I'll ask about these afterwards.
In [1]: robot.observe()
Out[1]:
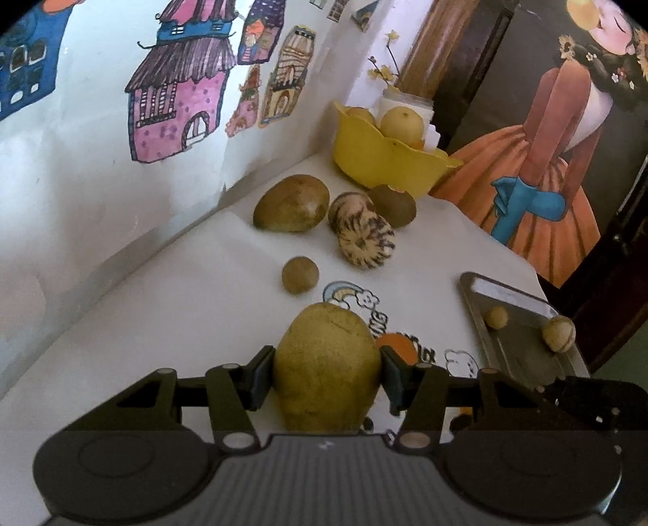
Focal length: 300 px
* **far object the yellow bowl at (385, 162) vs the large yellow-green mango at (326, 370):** The yellow bowl
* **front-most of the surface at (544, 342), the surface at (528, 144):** The surface at (544, 342)
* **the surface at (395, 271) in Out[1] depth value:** 29 cm
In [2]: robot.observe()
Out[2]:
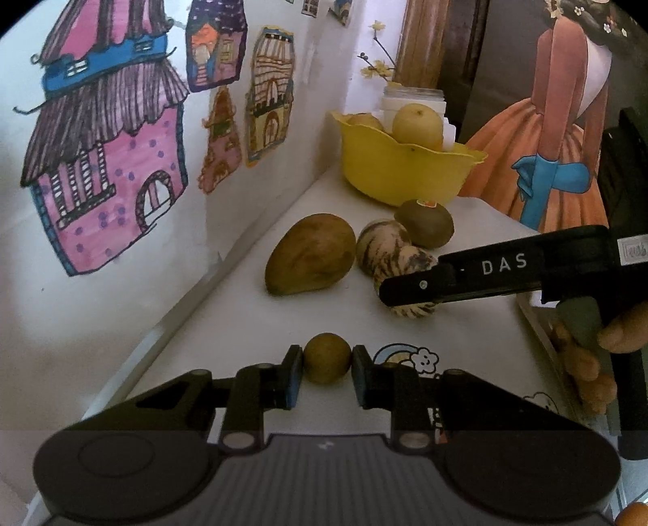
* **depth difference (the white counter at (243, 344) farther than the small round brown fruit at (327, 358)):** 3 cm
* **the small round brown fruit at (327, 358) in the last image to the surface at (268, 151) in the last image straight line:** 16 cm
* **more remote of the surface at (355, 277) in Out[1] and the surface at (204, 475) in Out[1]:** The surface at (355, 277) in Out[1]
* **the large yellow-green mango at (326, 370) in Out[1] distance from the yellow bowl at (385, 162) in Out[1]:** 33 cm
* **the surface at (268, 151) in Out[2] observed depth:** 21 cm
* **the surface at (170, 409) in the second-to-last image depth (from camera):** 7 cm
